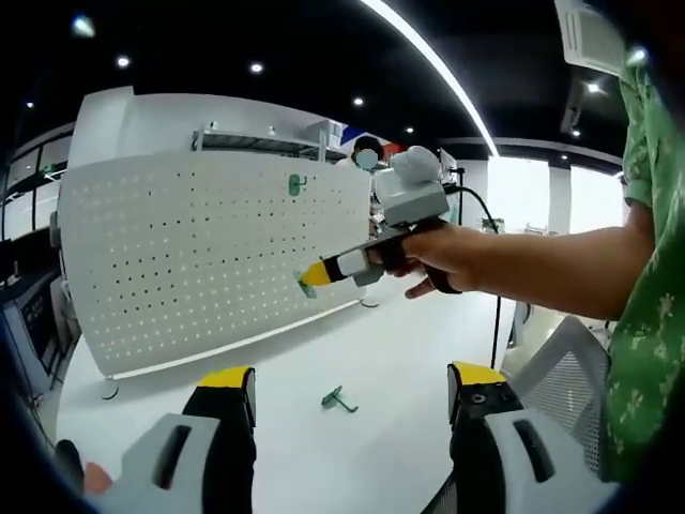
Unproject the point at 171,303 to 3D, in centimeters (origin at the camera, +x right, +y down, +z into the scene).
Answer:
(-30.2, 7.0, 29.6)

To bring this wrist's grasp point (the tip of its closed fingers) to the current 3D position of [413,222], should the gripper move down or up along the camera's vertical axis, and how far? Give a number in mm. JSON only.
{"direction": "up", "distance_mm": 88}

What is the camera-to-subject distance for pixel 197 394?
6.8 cm

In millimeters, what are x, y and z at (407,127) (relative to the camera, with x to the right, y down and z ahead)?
(1266, -2889, 4138)

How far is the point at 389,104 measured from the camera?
325.6cm

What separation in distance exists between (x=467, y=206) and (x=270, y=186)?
19.283 ft

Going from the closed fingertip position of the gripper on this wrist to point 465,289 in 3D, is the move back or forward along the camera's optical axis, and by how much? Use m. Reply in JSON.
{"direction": "forward", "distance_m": 0.083}

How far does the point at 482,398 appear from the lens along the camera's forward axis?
0.066 m

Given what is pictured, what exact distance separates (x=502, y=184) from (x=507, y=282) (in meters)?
5.971

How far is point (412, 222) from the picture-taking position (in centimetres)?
20.3

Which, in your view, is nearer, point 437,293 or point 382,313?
point 382,313

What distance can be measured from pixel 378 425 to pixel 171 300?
37.8 centimetres

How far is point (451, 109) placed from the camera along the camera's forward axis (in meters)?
3.085

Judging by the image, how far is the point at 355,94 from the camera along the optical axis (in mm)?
2935

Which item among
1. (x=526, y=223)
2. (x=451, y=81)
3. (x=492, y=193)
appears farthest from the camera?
(x=492, y=193)

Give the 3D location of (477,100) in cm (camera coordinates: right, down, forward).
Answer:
(206.2, -258.4, 246.2)

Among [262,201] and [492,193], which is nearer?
[262,201]

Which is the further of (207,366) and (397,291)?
(397,291)

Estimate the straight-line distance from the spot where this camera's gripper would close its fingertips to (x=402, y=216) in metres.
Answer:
0.133

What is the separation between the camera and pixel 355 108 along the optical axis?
3399 mm

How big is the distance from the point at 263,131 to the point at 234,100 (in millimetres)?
639

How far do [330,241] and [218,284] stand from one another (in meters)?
0.275

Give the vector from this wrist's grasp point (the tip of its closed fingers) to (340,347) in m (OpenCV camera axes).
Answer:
(-0.012, 0.120, 0.309)

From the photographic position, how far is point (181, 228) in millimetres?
293

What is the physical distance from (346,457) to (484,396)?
0.225 meters

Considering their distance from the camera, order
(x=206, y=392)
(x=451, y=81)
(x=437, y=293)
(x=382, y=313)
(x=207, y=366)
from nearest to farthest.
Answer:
1. (x=206, y=392)
2. (x=207, y=366)
3. (x=382, y=313)
4. (x=437, y=293)
5. (x=451, y=81)

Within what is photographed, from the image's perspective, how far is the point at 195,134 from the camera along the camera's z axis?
5.993 ft
